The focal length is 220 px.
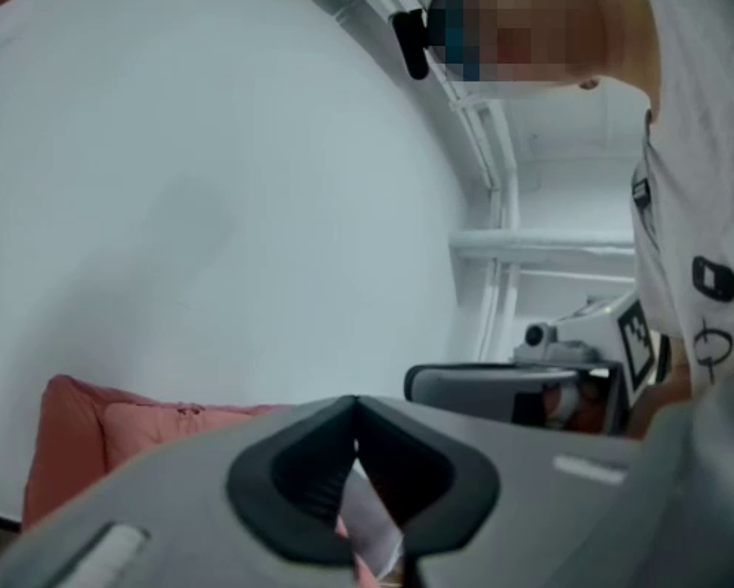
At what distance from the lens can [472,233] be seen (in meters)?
1.84

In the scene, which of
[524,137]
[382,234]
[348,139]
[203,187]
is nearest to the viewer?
[203,187]

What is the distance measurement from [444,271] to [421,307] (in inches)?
19.40

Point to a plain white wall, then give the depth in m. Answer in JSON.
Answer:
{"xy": [159, 206], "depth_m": 0.460}

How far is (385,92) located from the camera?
3.715ft

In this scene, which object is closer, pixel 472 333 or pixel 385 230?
pixel 385 230

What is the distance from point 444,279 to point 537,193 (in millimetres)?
1363

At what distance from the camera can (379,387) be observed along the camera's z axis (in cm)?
137.8

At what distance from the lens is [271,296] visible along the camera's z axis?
2.549 feet

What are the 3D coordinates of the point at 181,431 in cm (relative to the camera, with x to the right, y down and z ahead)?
(-45.6, 35.1, 39.7)

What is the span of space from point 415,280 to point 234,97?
1.41 metres

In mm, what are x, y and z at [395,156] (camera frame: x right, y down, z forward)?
(191, -858, 1258)

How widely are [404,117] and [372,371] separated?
5.561 ft

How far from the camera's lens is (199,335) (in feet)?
1.93

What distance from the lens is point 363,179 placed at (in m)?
1.07

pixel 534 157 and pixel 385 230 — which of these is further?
pixel 534 157

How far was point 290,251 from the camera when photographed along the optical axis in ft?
2.68

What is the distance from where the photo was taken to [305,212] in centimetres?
84.5
